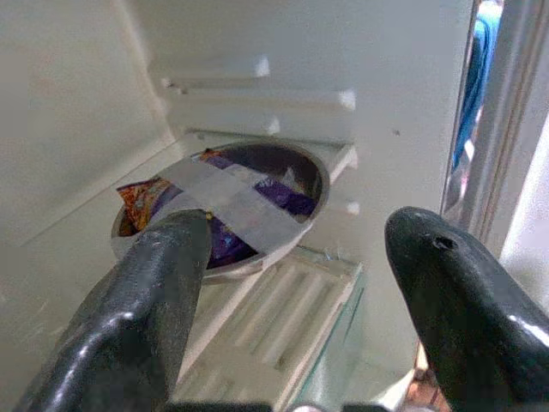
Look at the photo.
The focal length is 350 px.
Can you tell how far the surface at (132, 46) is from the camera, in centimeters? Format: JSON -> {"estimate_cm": 39.7}
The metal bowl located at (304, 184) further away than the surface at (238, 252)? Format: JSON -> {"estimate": true}
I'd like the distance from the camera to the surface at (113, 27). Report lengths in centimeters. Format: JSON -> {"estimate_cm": 37.3}
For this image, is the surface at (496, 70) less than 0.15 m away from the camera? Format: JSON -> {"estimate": false}
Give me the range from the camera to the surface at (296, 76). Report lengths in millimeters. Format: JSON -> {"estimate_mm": 328}
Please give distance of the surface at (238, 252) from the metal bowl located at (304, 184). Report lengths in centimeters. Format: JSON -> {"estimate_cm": 8.0}
